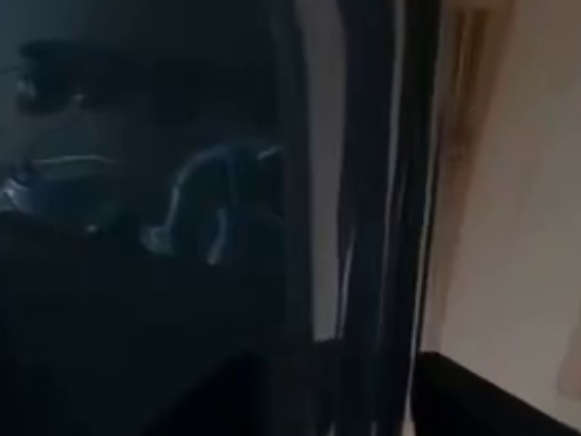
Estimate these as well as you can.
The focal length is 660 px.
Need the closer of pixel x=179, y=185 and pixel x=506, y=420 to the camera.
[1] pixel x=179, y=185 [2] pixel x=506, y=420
[2] pixel x=506, y=420
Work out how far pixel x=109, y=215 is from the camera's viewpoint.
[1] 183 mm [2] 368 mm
[1] 183 mm
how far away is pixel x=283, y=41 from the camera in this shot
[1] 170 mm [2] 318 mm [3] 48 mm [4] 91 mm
[1] 170 mm
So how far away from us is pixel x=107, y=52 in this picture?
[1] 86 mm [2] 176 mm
[2] 176 mm
